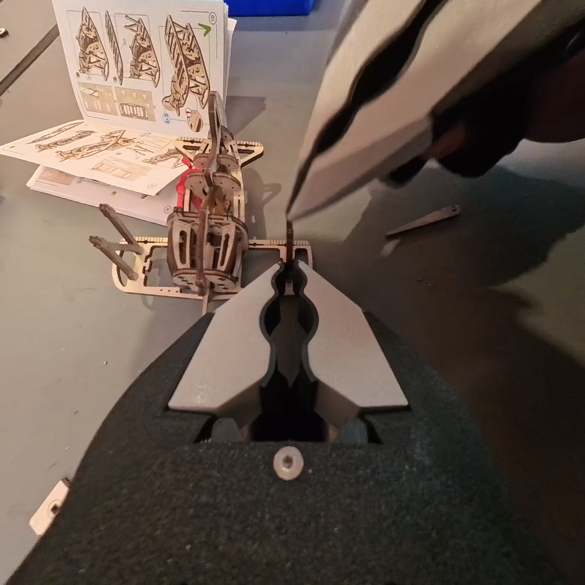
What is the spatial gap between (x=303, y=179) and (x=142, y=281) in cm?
11.8

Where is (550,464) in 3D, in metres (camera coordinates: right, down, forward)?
(0.125, 0.083, 0.119)

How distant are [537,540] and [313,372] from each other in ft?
0.458

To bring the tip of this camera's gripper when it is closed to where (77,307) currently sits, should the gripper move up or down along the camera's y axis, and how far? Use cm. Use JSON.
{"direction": "down", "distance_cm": 2.5}

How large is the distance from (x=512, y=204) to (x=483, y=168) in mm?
76

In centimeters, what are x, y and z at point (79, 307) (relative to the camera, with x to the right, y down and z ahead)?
(-15.8, 1.1, 18.1)

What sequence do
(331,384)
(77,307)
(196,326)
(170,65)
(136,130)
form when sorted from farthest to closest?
(136,130) > (170,65) > (77,307) > (196,326) > (331,384)

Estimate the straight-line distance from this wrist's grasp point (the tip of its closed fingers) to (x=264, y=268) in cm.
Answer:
2.9

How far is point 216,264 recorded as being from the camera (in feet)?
0.469

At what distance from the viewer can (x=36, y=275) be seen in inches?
7.69

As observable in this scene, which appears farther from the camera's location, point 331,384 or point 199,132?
point 199,132

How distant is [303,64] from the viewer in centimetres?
24.3

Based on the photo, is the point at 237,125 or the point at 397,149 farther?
the point at 237,125

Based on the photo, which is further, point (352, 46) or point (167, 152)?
point (167, 152)

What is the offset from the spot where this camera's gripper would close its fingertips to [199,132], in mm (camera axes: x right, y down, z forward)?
(-84, -129, 67)

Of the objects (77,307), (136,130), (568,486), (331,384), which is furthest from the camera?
(136,130)

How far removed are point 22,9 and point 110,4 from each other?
0.352m

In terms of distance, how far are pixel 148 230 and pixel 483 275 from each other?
243 mm

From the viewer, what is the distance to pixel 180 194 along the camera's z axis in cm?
15.2

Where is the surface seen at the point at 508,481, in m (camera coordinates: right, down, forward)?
(0.104, 0.092, 0.119)

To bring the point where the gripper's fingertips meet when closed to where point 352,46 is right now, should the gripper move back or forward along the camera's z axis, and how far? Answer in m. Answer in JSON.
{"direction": "back", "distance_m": 0.051}

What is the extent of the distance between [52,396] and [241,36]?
38.2 cm

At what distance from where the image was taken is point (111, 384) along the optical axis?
6.26 inches

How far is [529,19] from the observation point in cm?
6.9

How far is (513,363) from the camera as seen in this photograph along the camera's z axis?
5.34 inches

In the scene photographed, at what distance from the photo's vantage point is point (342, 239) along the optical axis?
0.175 metres

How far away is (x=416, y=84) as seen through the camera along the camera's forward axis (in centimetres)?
8.5
